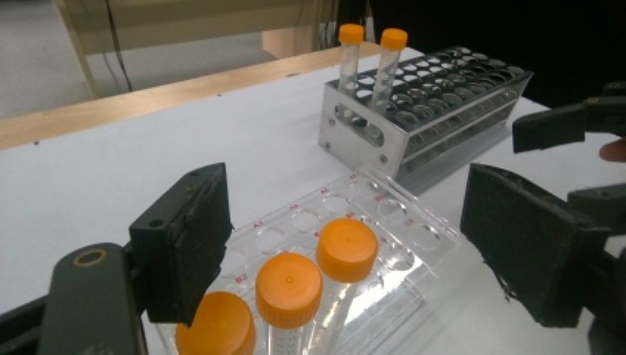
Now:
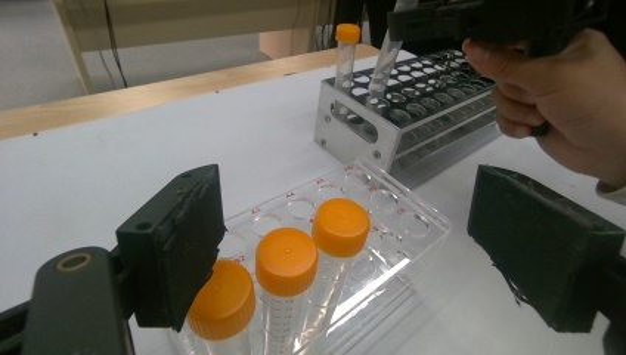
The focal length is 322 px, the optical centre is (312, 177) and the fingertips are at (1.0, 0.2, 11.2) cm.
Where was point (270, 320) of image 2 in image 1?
[273, 348]
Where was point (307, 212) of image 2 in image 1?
[312, 224]
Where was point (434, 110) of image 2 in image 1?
[442, 111]
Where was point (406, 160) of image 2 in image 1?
[414, 163]
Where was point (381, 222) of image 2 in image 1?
[389, 233]
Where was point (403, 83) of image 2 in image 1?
[409, 83]
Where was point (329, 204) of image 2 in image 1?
[334, 225]
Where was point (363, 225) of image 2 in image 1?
[371, 248]
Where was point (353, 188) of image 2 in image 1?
[359, 198]
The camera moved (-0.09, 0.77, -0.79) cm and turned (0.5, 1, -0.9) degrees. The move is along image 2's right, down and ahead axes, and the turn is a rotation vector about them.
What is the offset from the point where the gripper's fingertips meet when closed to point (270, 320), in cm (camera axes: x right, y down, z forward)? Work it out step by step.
Match in image 1: (273, 348)
Lens distortion: small
With the camera's turn undone = (273, 348) rotated by (-0.5, -1, 0.9) degrees = (264, 351)
Parallax in y = 351 - 320 = 31 px
Pixels from centre = 351 - 177 = 174 px
Depth = (focal length · move down - pixels from centre · move ahead) / parallax = (322 · 0.77 - 174 · (-0.79)) / 31 = (247.94 - (-137.46)) / 31 = 385.4 / 31 = 12.4 cm
Right of the camera = (x - centre x) · depth / focal length = (270 - 312) · 12.4 / 322 = -1.6 cm
Down from the camera = (y - centre y) · depth / focal length = (320 - 177) · 12.4 / 322 = 5.5 cm
Offset = (right, down, depth) - fingertips = (-1.6, 5.5, 12.4) - (1.0, 0.2, 11.2) = (-2.6, 5.3, 1.2) cm
Would closing now pinch that exact spot? no
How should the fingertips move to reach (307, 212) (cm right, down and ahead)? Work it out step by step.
Match in image 1: (312, 224)
Lens distortion: small
With the camera's turn undone = (312, 224) rotated by (-0.5, -1, 0.9) degrees = (306, 227)
Parallax in y = 227 - 212 = 15 px
Pixels from centre = 227 - 177 = 50 px
Depth = (focal length · move down - pixels from centre · move ahead) / parallax = (322 · 0.77 - 50 · (-0.79)) / 15 = (247.94 - (-39.5)) / 15 = 287.44 / 15 = 19.2 cm
Right of the camera = (x - centre x) · depth / focal length = (307 - 312) · 19.2 / 322 = -0.3 cm
Down from the camera = (y - centre y) · depth / focal length = (212 - 177) · 19.2 / 322 = 2.1 cm
Offset = (right, down, depth) - fingertips = (-0.3, 2.1, 19.2) - (1.0, 0.2, 11.2) = (-1.3, 1.9, 8.0) cm
Would closing now pinch that exact spot? no
